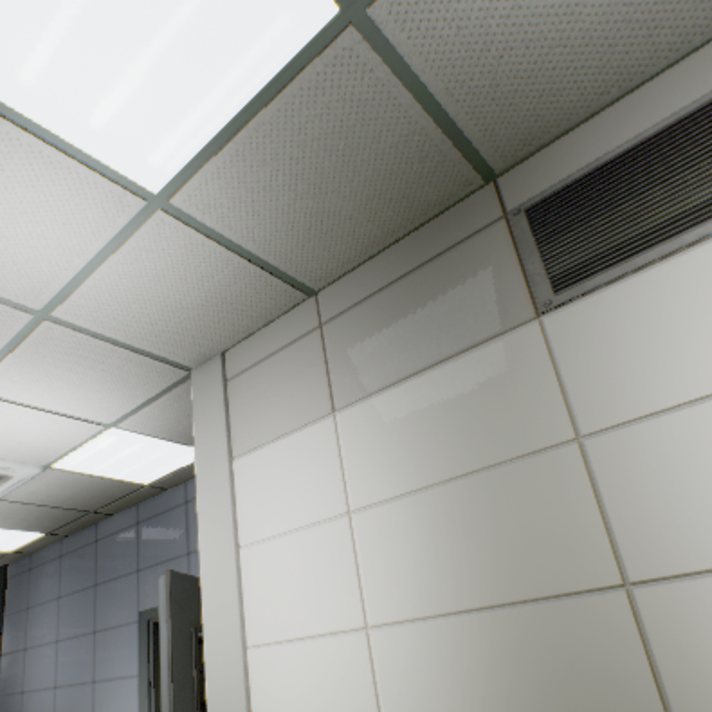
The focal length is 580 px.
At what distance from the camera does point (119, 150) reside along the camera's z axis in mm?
2144

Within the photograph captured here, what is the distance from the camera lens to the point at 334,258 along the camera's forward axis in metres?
2.89

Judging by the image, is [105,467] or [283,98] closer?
[283,98]

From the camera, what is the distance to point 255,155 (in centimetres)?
229

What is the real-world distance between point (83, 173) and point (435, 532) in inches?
76.3

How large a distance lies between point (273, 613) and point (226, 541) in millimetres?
487

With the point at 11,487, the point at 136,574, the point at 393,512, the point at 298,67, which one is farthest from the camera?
the point at 136,574

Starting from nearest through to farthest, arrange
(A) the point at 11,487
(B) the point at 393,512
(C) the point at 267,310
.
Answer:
(B) the point at 393,512
(C) the point at 267,310
(A) the point at 11,487

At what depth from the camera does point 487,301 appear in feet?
8.17

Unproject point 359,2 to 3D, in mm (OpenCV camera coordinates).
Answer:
(-8, -1045, 1925)

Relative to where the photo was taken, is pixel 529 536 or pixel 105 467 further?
pixel 105 467

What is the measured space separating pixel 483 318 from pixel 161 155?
4.61 feet

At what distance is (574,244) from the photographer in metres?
2.34

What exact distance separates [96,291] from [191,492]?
2.93 meters

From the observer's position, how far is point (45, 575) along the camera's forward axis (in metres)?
6.38

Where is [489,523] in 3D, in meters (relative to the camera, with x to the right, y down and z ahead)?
(0.49, 0.64, 2.16)

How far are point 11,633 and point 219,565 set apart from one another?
225 inches

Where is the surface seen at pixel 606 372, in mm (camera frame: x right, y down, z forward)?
(844, 75, 2115)

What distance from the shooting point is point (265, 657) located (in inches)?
100

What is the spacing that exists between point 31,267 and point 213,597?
1.85 metres

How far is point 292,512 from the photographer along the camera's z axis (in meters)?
2.74

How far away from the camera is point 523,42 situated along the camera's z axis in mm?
2143

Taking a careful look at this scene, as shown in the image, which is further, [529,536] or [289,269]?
[289,269]
